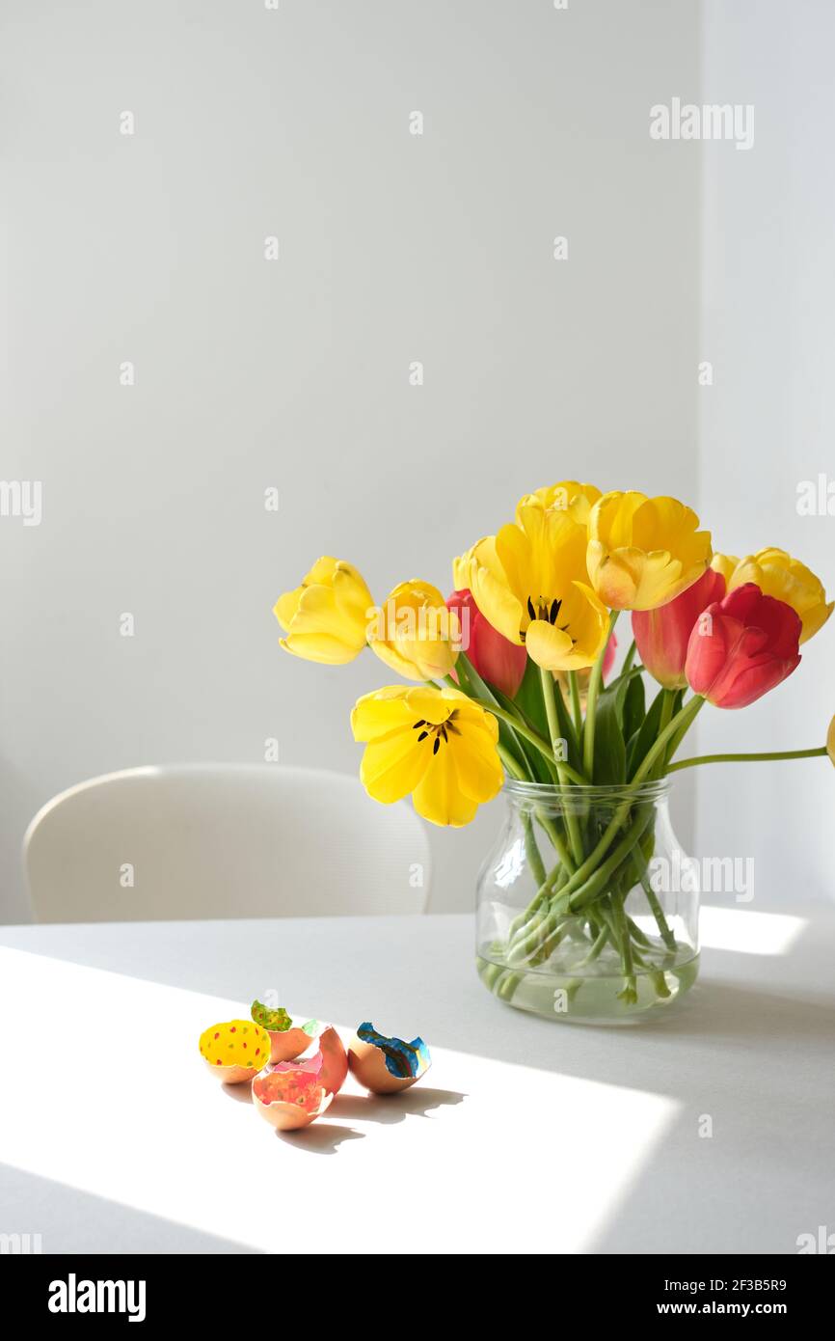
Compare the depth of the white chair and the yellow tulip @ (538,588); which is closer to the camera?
The yellow tulip
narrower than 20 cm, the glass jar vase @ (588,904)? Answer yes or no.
Yes
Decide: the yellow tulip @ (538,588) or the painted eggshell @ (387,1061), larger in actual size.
The yellow tulip
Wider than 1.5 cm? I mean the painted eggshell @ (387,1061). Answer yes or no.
Yes
